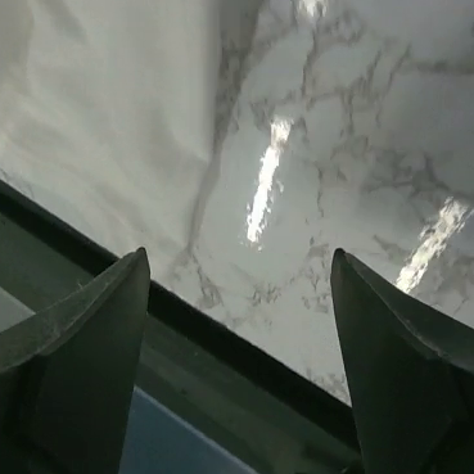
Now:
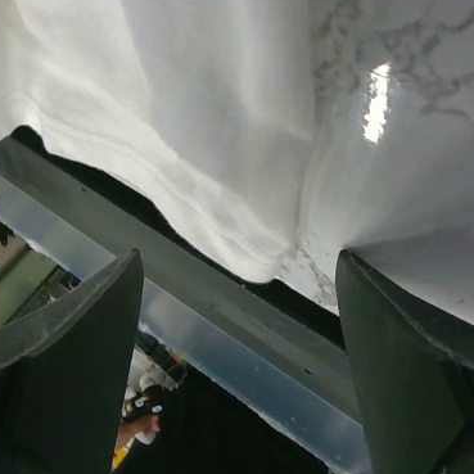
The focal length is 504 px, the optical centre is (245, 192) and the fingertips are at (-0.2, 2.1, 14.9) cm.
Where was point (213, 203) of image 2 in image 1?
[135, 214]
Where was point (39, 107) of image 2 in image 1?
[9, 135]
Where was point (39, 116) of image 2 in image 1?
[5, 143]
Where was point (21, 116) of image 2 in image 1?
out of view
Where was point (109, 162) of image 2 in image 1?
[55, 184]
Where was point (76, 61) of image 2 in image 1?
[56, 104]
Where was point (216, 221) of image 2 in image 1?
[138, 228]
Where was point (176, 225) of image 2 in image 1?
[101, 237]
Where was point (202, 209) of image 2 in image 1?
[125, 220]
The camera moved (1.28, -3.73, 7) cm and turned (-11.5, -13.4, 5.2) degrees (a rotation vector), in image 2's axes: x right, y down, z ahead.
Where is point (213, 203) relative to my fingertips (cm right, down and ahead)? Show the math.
Match in image 1: (135, 214)
Lens distortion: small
With the camera's turn undone = (135, 214) rotated by (11.5, 13.4, -5.2) degrees = (252, 117)
Shift in y = 117 - 203 = -86 px
Pixels from centre = 117 - 192 = -75 px
Depth = (focal length · move down - pixels from centre · move ahead) / shift = (504 · (-3.73) - (-75) · 7) / (-86) = (-1879.92 - (-525)) / (-86) = -1354.92 / (-86) = 15.8 cm
Right of the camera = (x - centre x) · depth / focal length = (213 - 245) · 15.8 / 504 = -1.0 cm
Down from the camera = (y - centre y) · depth / focal length = (203 - 192) · 15.8 / 504 = 0.3 cm
Offset = (right, down, depth) - fingertips = (-1.0, 0.3, 15.8) - (-0.2, 2.1, 14.9) = (-0.8, -1.8, 0.9) cm
Would closing now pinch that exact spot? no
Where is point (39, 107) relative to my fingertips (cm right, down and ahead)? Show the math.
Match in image 1: (9, 135)
Lens distortion: small
With the camera's turn undone = (9, 135) rotated by (11.5, 13.4, -5.2) degrees = (126, 53)
Shift in x = 126 - 39 = 87 px
Pixels from centre = 126 - 245 = -119 px
Depth = (focal length · move right - pixels from centre · move ahead) / shift = (504 · 1.28 - (-119) · 7) / 87 = (645.12 - (-833)) / 87 = 1478.12 / 87 = 17.0 cm
Right of the camera = (x - centre x) · depth / focal length = (39 - 245) · 17.0 / 504 = -6.9 cm
Down from the camera = (y - centre y) · depth / focal length = (107 - 192) · 17.0 / 504 = -2.9 cm
Offset = (right, down, depth) - fingertips = (-6.9, -2.9, 17.0) - (-0.2, 2.1, 14.9) = (-6.7, -5.0, 2.1) cm
Would closing now pinch that exact spot? no
